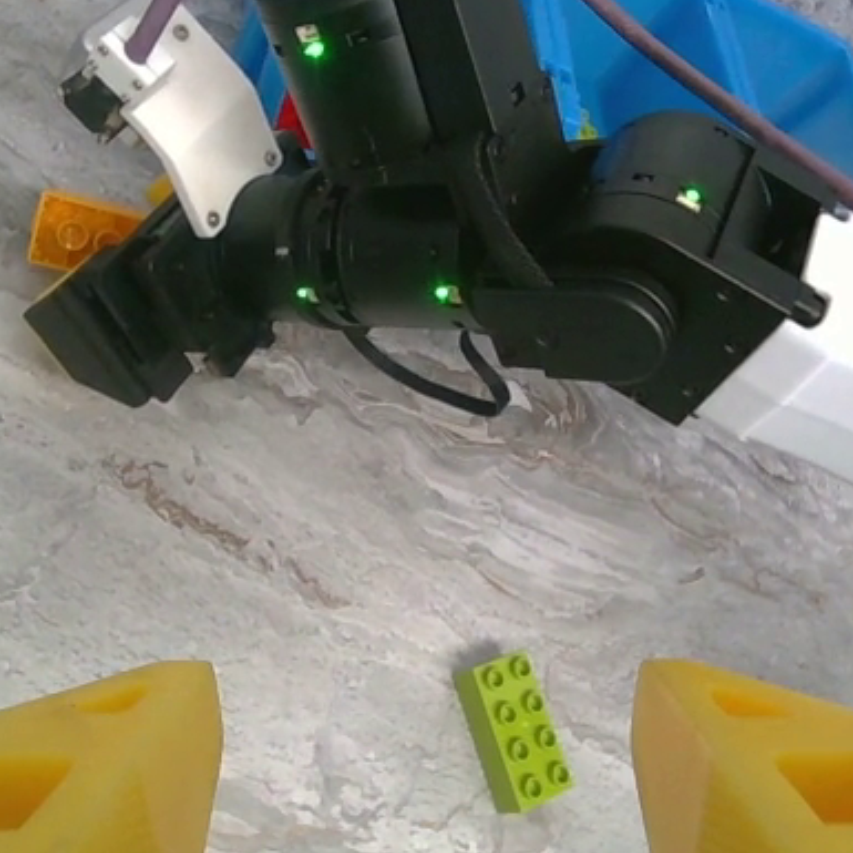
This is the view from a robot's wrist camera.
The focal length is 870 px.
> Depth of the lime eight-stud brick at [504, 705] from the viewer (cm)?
38.5 centimeters
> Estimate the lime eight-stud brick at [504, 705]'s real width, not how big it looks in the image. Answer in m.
0.036 meters
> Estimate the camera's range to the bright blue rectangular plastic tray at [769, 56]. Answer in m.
0.655 meters
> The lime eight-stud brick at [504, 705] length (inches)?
2.5 inches
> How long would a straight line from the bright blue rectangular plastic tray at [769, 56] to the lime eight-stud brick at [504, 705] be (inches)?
20.7 inches
